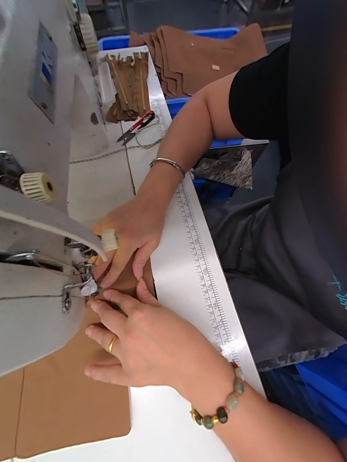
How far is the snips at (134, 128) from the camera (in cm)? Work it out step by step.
Edge pixels: (118, 142), (152, 110)
Actual span ~ 10.0 cm
Apparent span = sqrt((152 - 118)**2 + (142 - 110)**2) = 47 px
Focal length ~ 180 px
Distance = focal length * actual span / apparent span = 180 * 10.0 / 47 = 38.3 cm
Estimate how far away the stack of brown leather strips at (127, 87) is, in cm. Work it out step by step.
Edge pixels: (126, 56), (129, 121)
Actual span ~ 15.3 cm
Apparent span = sqrt((129 - 126)**2 + (121 - 56)**2) = 65 px
Distance = focal length * actual span / apparent span = 180 * 15.3 / 65 = 42.4 cm
